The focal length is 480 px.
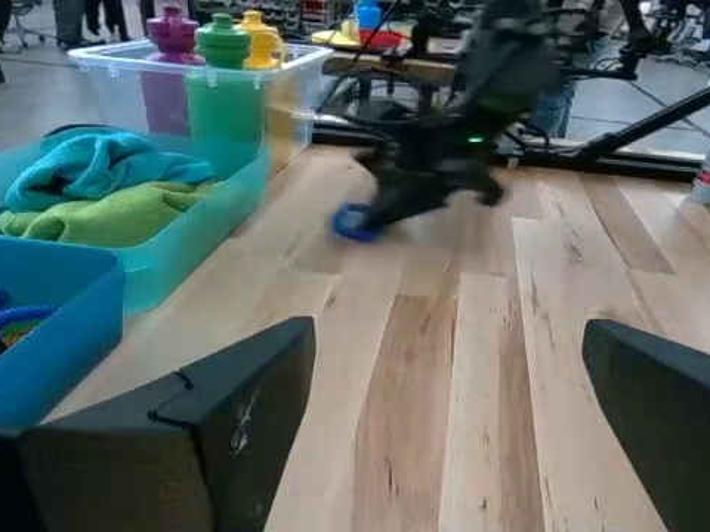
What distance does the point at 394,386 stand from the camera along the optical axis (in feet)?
1.081

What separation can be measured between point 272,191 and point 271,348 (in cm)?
52.7

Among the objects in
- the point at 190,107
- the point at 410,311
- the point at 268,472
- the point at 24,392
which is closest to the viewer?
the point at 268,472

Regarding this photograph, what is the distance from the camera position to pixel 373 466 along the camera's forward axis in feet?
0.920

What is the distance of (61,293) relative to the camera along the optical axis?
36.6cm

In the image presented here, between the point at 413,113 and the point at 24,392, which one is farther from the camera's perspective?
the point at 413,113

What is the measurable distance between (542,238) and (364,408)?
32.3 cm

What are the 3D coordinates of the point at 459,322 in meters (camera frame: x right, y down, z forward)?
(0.087, 0.047, 0.392)

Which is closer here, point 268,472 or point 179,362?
point 268,472

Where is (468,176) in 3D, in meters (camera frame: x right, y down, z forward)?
(0.113, -0.089, 0.469)

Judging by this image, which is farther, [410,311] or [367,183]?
[367,183]

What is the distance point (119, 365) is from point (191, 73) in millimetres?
353

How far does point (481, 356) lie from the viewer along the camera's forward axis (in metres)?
0.356

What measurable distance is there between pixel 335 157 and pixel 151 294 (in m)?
0.392

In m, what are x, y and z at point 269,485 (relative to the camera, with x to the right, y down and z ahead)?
(-0.015, 0.038, 0.085)

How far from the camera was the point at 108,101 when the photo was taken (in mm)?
618

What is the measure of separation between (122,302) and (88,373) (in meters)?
0.051

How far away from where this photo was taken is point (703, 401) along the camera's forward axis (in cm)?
7.1

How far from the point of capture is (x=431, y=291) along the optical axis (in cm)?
42.7

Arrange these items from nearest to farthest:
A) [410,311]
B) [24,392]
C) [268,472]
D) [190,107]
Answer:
[268,472] < [24,392] < [410,311] < [190,107]

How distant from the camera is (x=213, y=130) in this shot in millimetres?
584

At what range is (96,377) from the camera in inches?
13.15

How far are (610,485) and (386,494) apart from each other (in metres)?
0.134
